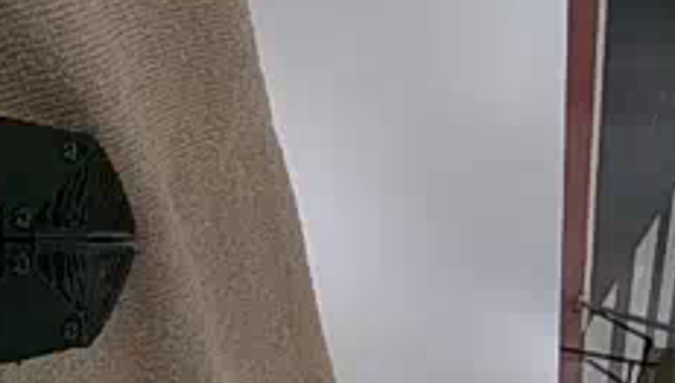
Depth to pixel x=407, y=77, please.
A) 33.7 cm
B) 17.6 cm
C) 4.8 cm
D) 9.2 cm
A) 33.7 cm
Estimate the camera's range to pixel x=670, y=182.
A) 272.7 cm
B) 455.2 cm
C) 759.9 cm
B) 455.2 cm
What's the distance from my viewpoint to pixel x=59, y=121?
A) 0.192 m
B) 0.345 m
A) 0.192 m
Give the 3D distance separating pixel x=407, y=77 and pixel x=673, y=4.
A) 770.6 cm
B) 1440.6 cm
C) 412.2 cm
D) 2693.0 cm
C) 412.2 cm
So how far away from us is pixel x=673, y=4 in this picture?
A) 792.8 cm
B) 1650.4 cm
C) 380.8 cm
C) 380.8 cm
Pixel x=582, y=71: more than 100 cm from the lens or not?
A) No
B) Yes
B) Yes
